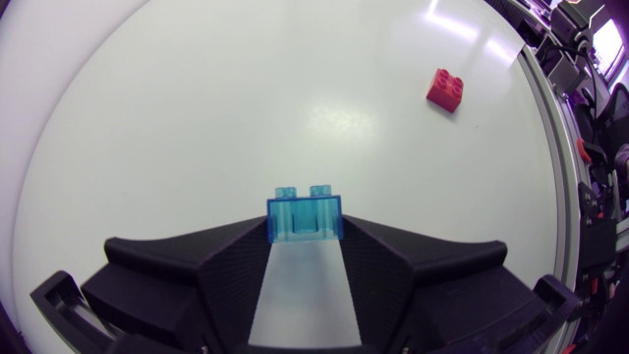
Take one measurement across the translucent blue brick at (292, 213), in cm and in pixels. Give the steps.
True span ≈ 3.1 cm
Endpoints: (267, 215), (340, 211)
Apparent span = sqrt((340 - 267)^2 + (215 - 211)^2) = 73 px
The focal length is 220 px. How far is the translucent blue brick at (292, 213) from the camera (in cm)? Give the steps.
Depth = focal length * true span / apparent span = 220 * 3.1 / 73 = 9.3 cm
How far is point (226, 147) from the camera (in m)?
0.169
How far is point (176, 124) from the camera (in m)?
0.181
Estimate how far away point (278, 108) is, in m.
0.182
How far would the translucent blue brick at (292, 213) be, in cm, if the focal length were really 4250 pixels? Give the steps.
Depth = focal length * true span / apparent span = 4250 * 3.1 / 73 = 180.5 cm
